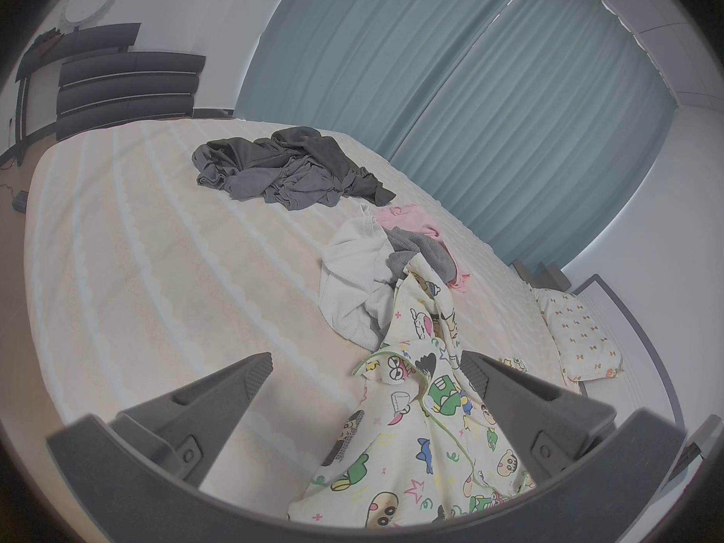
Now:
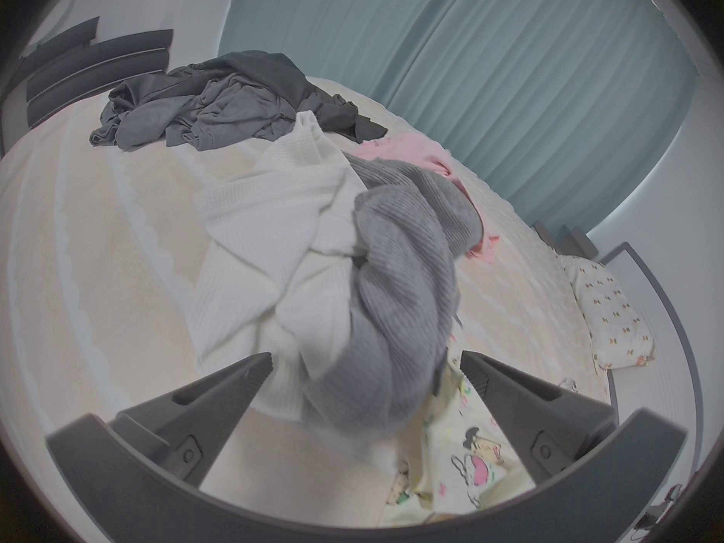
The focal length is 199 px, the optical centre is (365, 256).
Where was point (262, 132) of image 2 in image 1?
[322, 199]
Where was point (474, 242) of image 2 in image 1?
[450, 278]
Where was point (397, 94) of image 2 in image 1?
[400, 148]
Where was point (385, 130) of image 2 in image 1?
[394, 195]
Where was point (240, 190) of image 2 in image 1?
[341, 249]
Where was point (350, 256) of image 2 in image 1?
[388, 283]
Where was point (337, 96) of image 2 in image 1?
[363, 168]
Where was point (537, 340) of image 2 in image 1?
[496, 343]
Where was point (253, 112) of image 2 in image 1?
[318, 186]
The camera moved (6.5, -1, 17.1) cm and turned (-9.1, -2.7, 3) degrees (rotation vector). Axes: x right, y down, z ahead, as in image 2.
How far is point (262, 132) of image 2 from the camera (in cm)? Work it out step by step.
In image 1: (322, 199)
Lens distortion: too large to triangulate
Depth ≈ 24.1 cm
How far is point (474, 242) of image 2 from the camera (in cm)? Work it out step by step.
In image 1: (450, 278)
Lens distortion: too large to triangulate
Depth ≈ 24.2 cm
